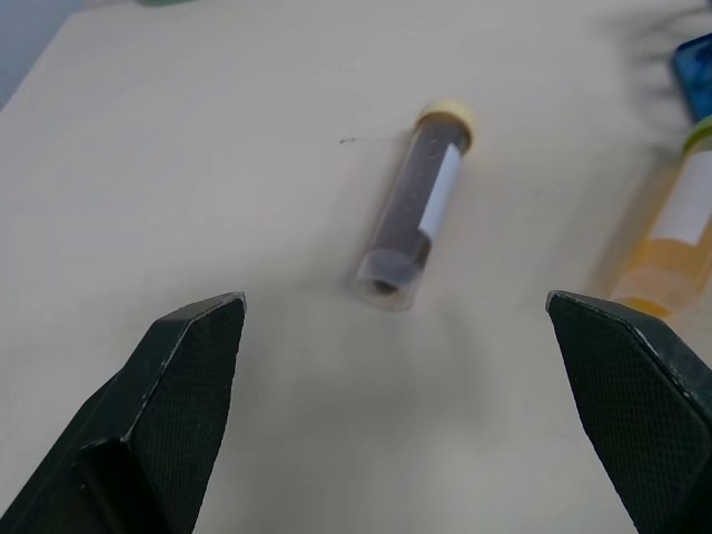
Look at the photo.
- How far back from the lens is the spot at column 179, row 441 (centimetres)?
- 6.7 cm
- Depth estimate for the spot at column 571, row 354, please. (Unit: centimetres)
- 9.2 cm
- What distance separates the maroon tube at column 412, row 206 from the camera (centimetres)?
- 20.0 cm
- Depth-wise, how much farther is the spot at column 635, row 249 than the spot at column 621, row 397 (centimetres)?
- 11.1 cm
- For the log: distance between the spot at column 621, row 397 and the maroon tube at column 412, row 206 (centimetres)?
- 13.6 cm
